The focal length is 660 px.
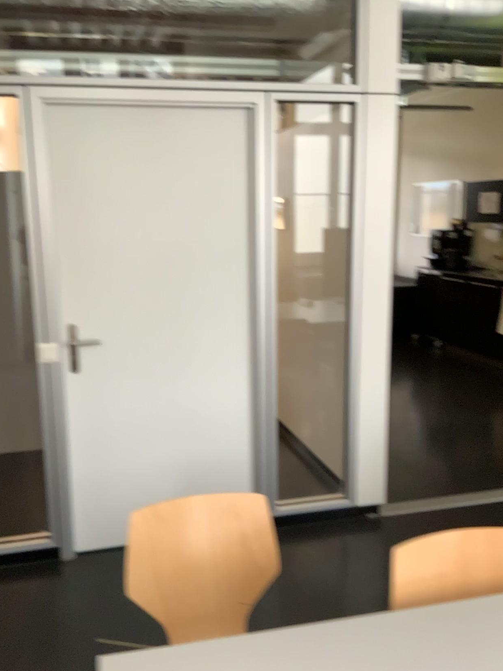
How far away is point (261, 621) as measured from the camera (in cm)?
253

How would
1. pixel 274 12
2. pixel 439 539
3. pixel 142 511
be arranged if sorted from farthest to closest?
pixel 274 12 → pixel 142 511 → pixel 439 539

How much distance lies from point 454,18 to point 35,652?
3.64 meters

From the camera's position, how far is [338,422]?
12.9ft

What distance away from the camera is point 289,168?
14.3 feet

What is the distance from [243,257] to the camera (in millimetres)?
3134

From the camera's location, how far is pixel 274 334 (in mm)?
4728

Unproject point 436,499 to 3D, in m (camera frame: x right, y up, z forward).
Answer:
(1.05, -0.93, 3.77)

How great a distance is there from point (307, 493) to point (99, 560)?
4.35 feet

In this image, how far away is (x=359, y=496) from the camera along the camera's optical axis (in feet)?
12.0

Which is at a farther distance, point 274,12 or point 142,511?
point 274,12

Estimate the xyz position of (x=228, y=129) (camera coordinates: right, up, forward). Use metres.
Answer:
(-0.11, 0.94, 3.00)

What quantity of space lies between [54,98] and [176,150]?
56 centimetres

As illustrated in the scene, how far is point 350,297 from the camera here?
366cm

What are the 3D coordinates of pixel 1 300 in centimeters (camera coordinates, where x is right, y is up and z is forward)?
(-166, 23, 435)

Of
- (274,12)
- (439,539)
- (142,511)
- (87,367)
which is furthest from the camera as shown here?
(274,12)

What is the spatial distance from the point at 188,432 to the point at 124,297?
73 centimetres

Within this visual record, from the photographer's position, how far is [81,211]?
2901mm

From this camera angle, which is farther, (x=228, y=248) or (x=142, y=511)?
(x=228, y=248)

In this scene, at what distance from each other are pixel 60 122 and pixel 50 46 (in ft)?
1.95

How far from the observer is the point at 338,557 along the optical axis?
314 centimetres

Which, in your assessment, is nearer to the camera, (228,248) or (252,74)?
(228,248)

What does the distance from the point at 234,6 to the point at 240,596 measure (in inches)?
105
